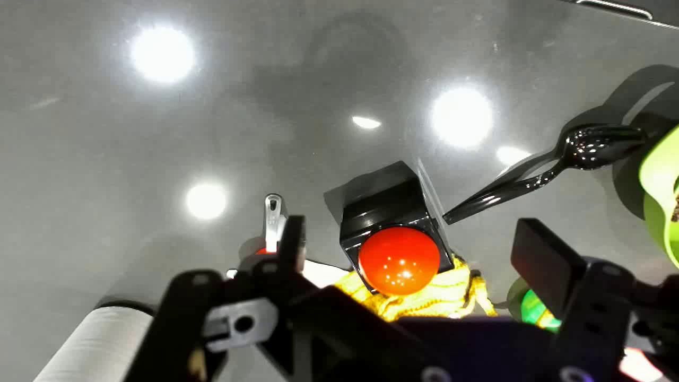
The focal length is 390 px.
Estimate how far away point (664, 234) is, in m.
0.39
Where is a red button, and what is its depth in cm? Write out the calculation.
Position in the image: (399, 261)
Opposite edges: (358, 262), (439, 262)
Size in pixels = 439 - 358 = 81 px
Real size: about 8.9 cm
Depth = focal length * real size / size in pixels = 390 * 8.9 / 81 = 42.9 cm
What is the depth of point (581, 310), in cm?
9.1
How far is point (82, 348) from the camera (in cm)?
54.6
